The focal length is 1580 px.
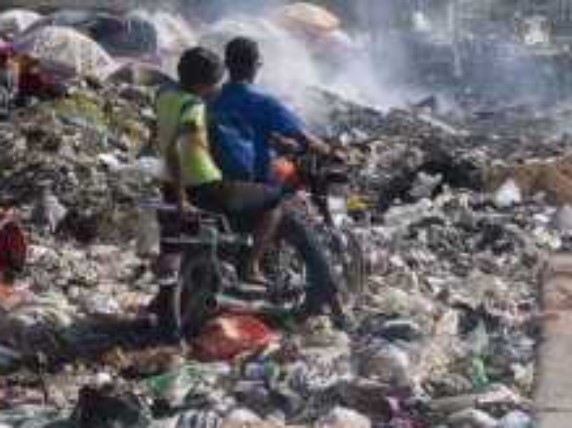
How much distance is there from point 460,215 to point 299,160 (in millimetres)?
4931

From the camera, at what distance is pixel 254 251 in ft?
29.8

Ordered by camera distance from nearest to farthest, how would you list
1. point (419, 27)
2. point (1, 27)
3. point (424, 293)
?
point (424, 293)
point (1, 27)
point (419, 27)

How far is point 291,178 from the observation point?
9710 millimetres

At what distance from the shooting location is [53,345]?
8.93 meters

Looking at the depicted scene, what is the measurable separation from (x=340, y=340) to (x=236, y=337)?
584mm

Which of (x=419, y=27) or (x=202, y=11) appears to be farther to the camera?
(x=419, y=27)

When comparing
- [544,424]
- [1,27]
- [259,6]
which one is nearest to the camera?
[544,424]

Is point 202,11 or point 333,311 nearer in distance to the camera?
point 333,311

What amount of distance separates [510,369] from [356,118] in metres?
21.0

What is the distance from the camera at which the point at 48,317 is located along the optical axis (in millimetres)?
9293

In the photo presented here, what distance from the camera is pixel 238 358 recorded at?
327 inches

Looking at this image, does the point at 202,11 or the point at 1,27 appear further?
the point at 202,11

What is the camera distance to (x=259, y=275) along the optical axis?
9.24 meters

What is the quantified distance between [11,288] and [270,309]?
2252 millimetres

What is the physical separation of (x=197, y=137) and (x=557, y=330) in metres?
2.34

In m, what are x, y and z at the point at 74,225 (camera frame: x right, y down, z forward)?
(-1.79, 0.11, 13.54)

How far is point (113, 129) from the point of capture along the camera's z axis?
1792 centimetres

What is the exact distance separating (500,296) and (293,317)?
2130 millimetres

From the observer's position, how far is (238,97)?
889 centimetres

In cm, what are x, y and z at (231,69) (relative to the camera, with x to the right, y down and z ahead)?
(-30, -81, 893)

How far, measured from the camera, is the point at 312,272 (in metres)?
9.11

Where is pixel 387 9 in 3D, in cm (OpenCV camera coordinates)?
(348, -696, 5400)
